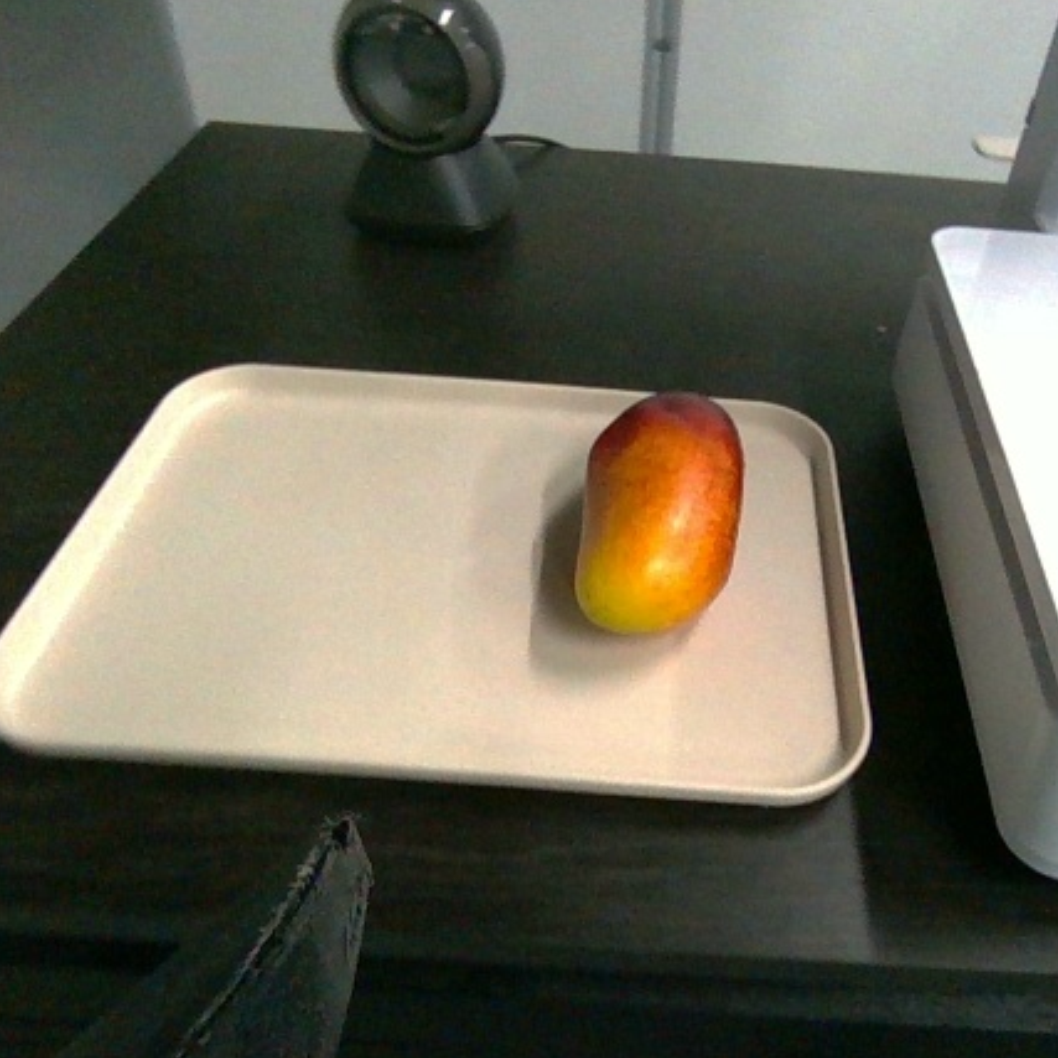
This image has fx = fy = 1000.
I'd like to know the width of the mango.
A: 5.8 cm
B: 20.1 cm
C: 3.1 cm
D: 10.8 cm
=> A
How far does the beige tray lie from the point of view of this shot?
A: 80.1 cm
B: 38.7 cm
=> B
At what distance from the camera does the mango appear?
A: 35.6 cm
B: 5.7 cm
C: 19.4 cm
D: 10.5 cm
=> A
